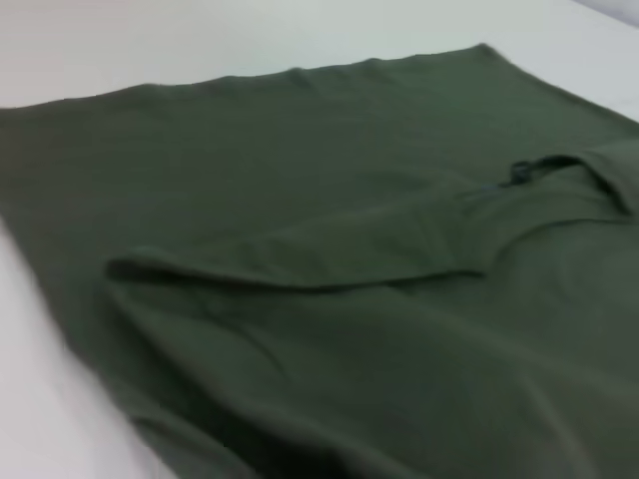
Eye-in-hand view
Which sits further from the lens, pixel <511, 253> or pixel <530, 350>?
pixel <511, 253>
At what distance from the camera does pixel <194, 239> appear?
33.8 cm
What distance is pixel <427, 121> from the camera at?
50.9 cm
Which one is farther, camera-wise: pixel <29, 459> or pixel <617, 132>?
pixel <617, 132>
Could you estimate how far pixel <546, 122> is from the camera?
54.1 cm
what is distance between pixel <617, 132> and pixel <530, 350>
32.3 cm
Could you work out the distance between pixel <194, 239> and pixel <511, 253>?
18.9 cm
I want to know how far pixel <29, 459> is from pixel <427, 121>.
39.2 cm
